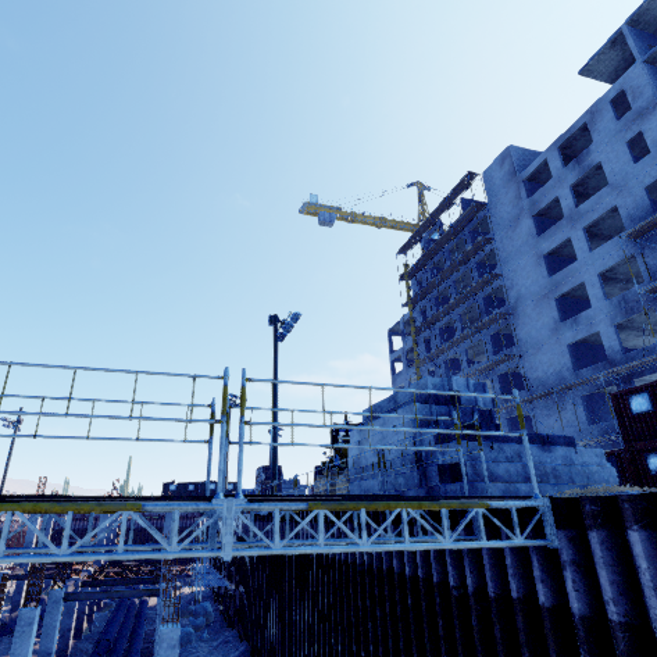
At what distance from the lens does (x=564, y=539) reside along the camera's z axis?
221 inches

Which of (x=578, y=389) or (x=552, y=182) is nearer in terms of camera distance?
(x=578, y=389)

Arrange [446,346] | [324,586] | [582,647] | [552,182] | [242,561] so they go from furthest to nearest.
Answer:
[446,346] → [552,182] → [242,561] → [324,586] → [582,647]

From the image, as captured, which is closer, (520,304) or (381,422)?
(381,422)

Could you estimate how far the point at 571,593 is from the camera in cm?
545

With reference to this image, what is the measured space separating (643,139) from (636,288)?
12308 mm

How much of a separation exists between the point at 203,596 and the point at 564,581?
3834 cm

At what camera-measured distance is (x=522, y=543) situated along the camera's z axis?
551 centimetres

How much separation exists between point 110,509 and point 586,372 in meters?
36.0

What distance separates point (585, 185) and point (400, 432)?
116ft

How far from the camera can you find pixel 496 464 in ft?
29.2

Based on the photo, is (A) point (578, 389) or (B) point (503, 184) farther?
(B) point (503, 184)

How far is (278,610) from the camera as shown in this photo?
17423 mm

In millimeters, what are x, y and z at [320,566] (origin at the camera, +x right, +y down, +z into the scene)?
(-300, 7118, 13442)

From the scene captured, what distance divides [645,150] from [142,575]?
4599 centimetres

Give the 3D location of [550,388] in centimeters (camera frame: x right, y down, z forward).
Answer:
(1743, 471, 3652)

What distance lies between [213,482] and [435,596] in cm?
6838

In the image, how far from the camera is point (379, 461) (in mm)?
11180

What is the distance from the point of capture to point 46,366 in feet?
14.6

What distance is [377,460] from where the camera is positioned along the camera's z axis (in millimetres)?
12102

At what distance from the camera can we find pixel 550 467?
947 cm

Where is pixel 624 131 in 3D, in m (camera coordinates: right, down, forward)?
(20.67, -13.90, 32.55)

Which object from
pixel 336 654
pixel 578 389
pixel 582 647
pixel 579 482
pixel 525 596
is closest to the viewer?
pixel 582 647
